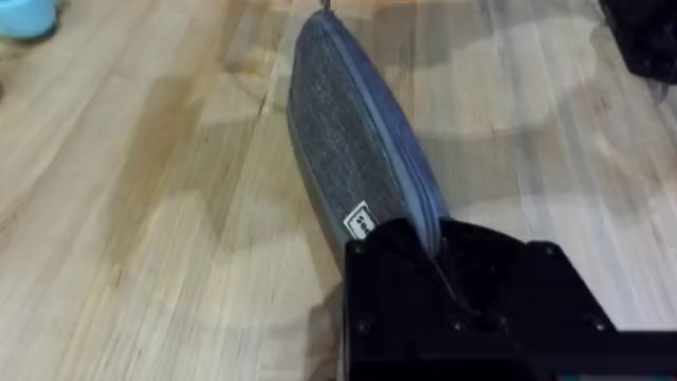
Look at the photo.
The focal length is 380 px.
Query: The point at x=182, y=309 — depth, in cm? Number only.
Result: 24.1
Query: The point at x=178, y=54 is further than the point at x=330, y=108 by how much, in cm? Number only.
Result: 12.3
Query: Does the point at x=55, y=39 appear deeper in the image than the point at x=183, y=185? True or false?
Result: true
